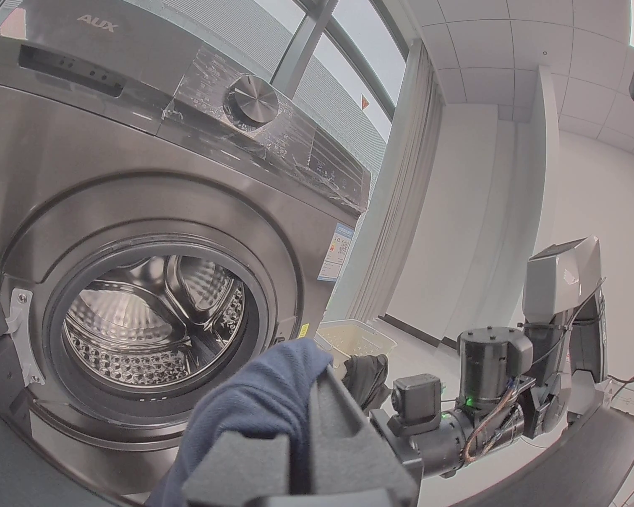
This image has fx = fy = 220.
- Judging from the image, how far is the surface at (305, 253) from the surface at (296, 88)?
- About 99.5 cm
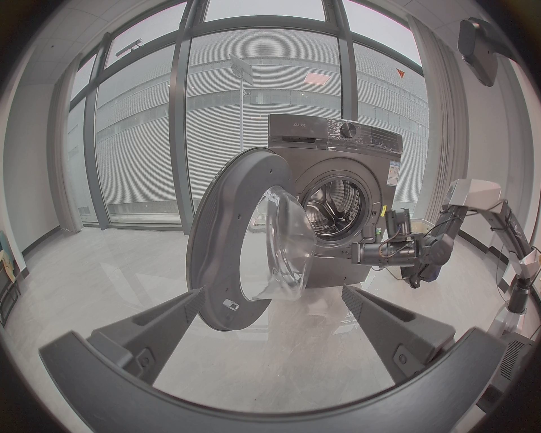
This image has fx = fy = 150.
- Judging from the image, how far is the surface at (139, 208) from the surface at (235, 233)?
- About 184.1 cm
